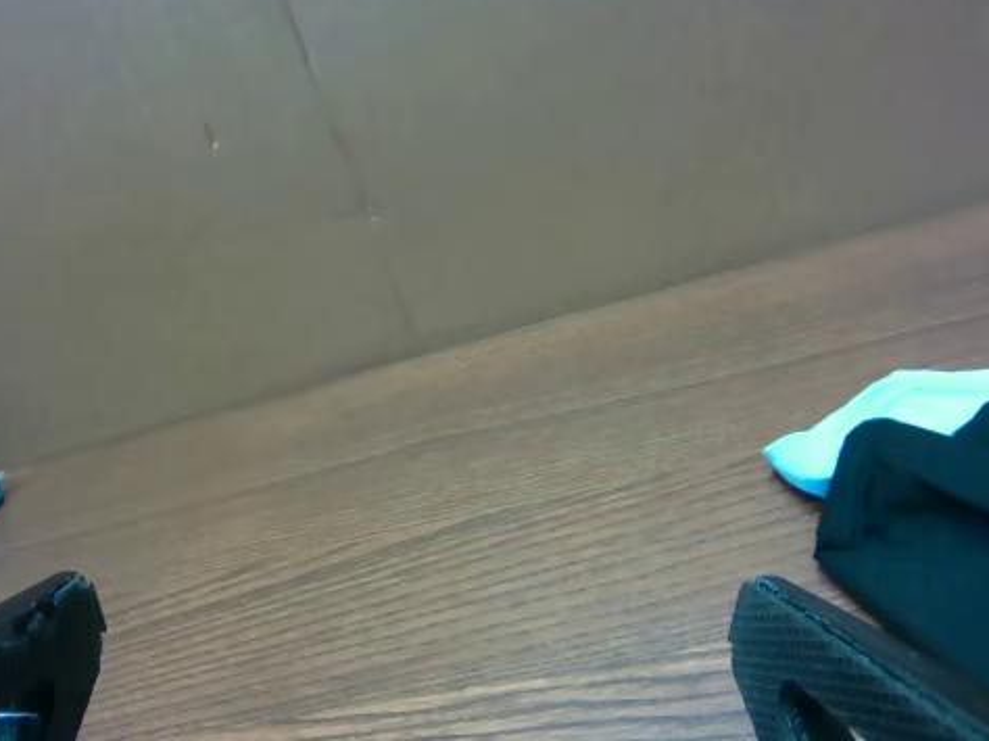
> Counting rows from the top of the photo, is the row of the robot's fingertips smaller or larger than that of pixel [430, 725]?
smaller
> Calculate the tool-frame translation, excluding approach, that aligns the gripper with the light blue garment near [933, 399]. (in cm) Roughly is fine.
right 28 centimetres, down 10 centimetres
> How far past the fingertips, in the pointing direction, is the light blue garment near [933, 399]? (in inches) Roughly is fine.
roughly 10 inches
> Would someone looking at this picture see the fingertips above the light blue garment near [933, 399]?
no
